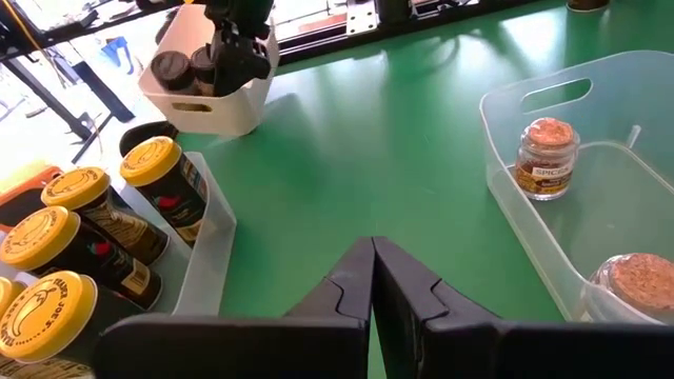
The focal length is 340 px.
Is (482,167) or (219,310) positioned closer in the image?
(219,310)

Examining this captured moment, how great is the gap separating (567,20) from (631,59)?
25.8cm

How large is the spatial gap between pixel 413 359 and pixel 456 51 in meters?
0.491

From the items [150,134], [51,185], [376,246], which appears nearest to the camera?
[376,246]

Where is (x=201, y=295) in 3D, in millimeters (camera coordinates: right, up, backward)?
(-110, -81, -269)

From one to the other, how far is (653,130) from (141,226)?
445 millimetres

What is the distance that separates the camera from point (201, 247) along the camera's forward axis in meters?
0.279

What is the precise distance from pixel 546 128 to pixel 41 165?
2498 millimetres

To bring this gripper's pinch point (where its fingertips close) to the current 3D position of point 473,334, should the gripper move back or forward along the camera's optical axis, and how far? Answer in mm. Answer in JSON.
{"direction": "back", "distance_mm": 70}

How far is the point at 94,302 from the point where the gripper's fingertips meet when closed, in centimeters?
18.2

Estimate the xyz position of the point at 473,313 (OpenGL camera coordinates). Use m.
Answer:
(0.023, -0.021, -0.060)

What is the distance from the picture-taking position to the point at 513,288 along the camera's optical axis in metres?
0.244

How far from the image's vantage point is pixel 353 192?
0.347 m

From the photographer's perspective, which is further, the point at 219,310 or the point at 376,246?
the point at 219,310

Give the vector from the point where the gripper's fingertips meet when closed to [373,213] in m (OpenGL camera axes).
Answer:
(0.021, 0.000, -0.213)

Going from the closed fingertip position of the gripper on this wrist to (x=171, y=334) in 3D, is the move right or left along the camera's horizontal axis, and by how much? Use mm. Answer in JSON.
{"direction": "left", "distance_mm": 28}

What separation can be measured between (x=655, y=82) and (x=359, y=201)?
24.7 cm

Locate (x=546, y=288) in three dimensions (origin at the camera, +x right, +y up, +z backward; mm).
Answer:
(145, -68, -238)

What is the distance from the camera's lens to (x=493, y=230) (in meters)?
0.279

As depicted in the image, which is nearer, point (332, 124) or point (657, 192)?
point (657, 192)

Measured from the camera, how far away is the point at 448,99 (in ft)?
1.336

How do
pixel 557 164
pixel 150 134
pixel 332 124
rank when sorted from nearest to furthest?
pixel 557 164, pixel 332 124, pixel 150 134

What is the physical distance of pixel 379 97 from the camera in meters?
0.446

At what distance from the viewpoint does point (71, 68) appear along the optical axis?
94.08 inches

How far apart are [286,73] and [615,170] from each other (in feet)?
1.501

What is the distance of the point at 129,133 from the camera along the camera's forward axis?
496 mm

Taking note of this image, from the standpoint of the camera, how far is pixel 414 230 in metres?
0.298
